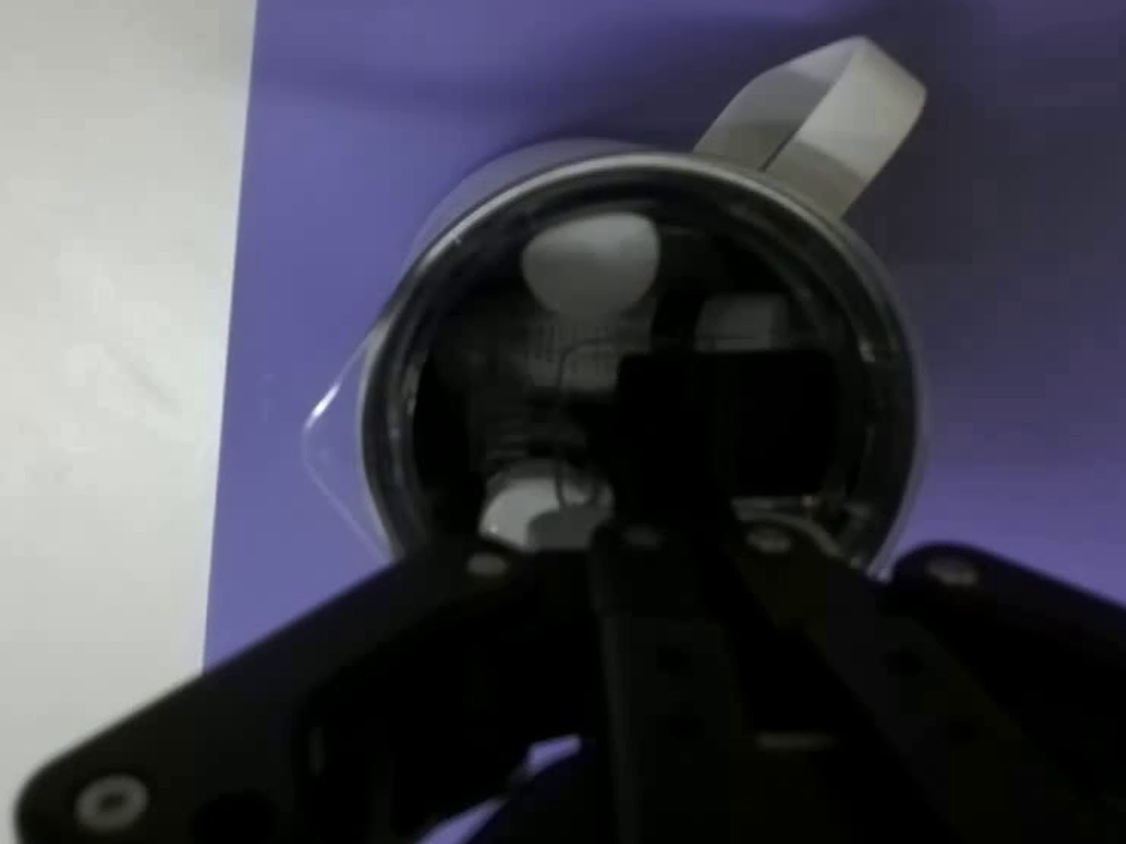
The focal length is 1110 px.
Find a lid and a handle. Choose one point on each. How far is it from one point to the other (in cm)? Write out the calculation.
Lid: at (561, 317), depth ≈ 17.8 cm
Handle: at (851, 128), depth ≈ 17.3 cm
Difference across the image ≈ 5.3 cm
Depth difference = 17.8 - 17.3 = 0.5 cm
Distance = sqrt(difference across the image^2 + depth difference^2) = sqrt(5.3^2 + 0.5^2) = 5.3 cm
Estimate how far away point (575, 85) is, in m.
0.26
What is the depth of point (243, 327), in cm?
26.9
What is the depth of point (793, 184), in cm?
17.5
